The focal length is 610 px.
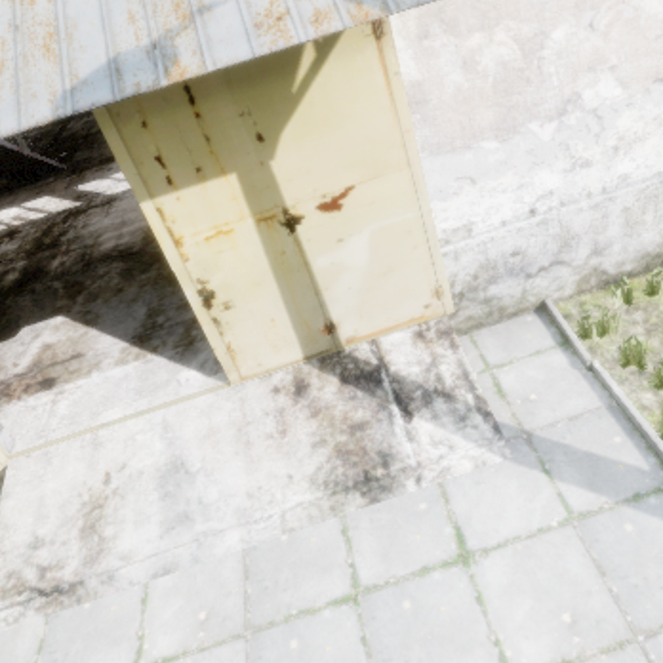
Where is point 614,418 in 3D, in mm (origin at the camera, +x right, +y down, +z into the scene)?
(2863, 828, 6229)

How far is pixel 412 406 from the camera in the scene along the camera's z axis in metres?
6.87

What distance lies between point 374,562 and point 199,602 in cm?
168

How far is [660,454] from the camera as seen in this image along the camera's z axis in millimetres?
5728

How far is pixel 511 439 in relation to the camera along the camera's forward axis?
6.41 meters

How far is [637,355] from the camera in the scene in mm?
6484

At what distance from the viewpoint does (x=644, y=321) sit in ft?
23.1

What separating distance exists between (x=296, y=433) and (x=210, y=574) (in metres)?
1.58

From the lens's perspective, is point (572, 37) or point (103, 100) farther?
point (572, 37)

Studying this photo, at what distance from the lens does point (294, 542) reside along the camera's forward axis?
631cm

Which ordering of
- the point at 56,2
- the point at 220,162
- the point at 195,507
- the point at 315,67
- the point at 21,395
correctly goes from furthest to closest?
the point at 21,395 > the point at 195,507 > the point at 220,162 > the point at 315,67 > the point at 56,2

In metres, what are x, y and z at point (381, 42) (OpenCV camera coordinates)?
(0.48, -2.73, 5.38)

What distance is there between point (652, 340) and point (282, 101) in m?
4.83

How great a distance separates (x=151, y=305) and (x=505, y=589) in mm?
6506

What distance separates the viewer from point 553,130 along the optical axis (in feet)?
20.3

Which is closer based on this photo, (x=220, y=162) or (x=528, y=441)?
(x=220, y=162)

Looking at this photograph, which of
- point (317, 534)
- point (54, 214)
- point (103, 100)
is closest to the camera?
point (103, 100)

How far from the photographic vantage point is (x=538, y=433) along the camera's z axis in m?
6.37

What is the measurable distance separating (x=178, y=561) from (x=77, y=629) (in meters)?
1.03

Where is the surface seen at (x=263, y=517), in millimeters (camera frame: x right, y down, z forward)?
(-664, 1811, 6562)

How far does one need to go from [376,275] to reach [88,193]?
9934 millimetres

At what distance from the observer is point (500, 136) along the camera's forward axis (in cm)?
615

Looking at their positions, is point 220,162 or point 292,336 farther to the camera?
point 292,336
